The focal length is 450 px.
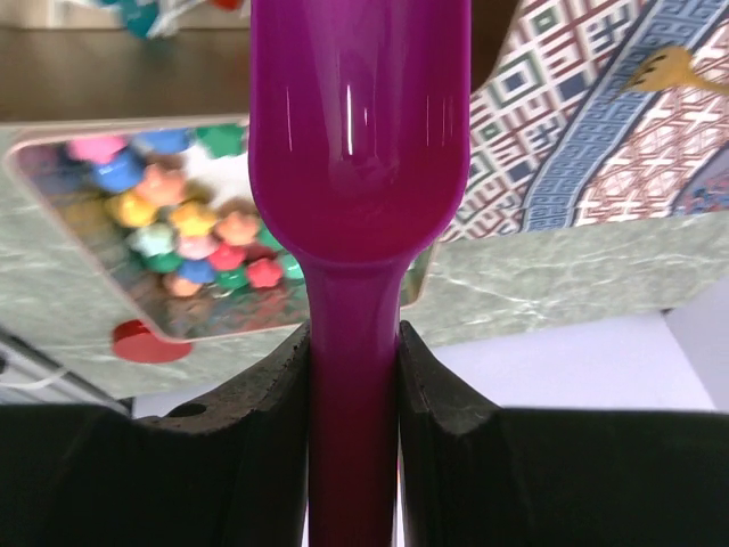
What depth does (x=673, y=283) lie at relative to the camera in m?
0.504

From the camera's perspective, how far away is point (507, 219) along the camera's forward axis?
0.322 metres

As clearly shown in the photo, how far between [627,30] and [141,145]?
0.235 metres

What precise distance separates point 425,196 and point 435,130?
1.5 cm

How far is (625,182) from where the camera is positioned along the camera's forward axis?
313mm

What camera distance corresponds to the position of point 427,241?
0.106 metres

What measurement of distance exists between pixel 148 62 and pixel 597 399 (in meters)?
0.586

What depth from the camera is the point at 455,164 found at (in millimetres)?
106

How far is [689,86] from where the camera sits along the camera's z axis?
246 millimetres

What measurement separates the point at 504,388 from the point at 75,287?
1.537 ft

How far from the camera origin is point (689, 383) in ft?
1.866

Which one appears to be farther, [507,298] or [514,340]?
[514,340]

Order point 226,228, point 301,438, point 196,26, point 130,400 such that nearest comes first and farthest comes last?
point 301,438 → point 196,26 → point 226,228 → point 130,400

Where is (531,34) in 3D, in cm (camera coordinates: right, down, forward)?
(7.2, -10.8, 20.3)

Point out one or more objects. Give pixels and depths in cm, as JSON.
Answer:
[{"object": "purple scoop", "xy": [358, 148], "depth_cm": 10.2}]

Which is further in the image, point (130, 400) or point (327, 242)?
point (130, 400)

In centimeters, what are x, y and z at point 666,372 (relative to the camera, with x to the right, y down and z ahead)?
(38.1, 13.0, 57.5)

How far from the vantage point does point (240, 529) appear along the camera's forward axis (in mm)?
65
